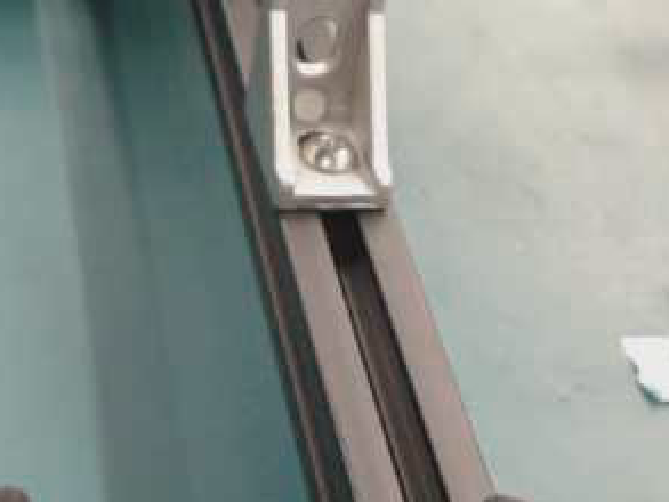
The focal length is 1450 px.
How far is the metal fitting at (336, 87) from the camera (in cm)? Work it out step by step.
Physical size: about 2.2 cm
Opposite edges: (250, 87), (384, 87)
Size in the image = 384 - 250 = 134 px
Distance = focal length * physical size / size in the image = 1450 * 2.2 / 134 = 23.8 cm
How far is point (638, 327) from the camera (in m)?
0.28
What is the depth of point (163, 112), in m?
0.31
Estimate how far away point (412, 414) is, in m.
0.21
